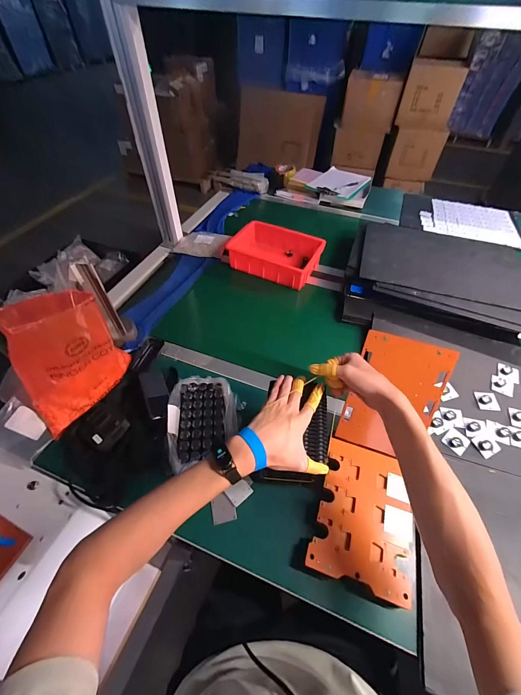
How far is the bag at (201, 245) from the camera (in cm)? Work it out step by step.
Endpoints: (172, 251), (230, 237)
Physical size: about 22.8 cm
Apparent size = sqrt((230 - 172)^2 + (251 - 237)^2) = 60 px
Focal length: about 290 px
Distance = focal length * physical size / apparent size = 290 * 22.8 / 60 = 110.2 cm
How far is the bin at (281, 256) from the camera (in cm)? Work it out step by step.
Endpoints: (230, 238), (317, 267)
Physical size: about 31.8 cm
Apparent size = sqrt((317 - 230)^2 + (267 - 238)^2) = 92 px
Distance = focal length * physical size / apparent size = 290 * 31.8 / 92 = 100.2 cm
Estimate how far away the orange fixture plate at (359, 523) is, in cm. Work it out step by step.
Endpoints: (333, 437), (410, 609)
Physical size: about 34.5 cm
Apparent size = sqrt((410 - 333)^2 + (609 - 437)^2) = 188 px
Distance = focal length * physical size / apparent size = 290 * 34.5 / 188 = 53.2 cm
